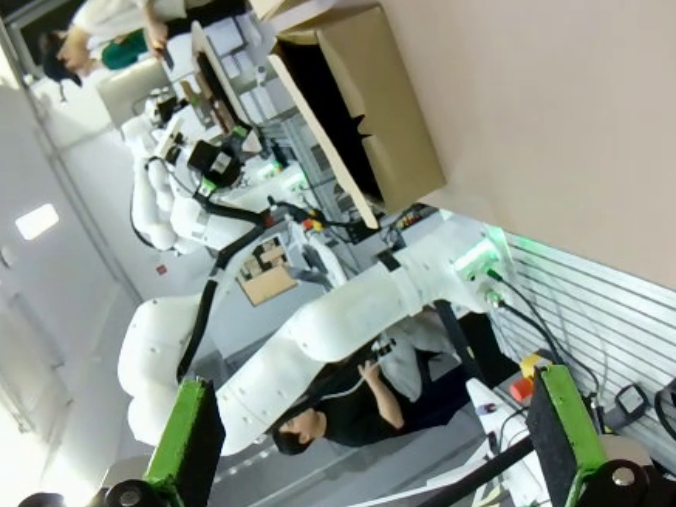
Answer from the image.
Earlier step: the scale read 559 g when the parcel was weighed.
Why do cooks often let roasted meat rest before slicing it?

Resting helps the meat hold on to its juices when it is cut.

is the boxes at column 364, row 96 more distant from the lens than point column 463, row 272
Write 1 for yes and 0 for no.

0

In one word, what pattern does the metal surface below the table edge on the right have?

Striped

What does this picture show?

It is a tilted view of a robotics workspace with white robot arms, a cardboard box on a table, people in the background and green-and-black gripper fingers at the bottom edge.

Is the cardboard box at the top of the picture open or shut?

It is open.

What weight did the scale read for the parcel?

The scale read 559 g.

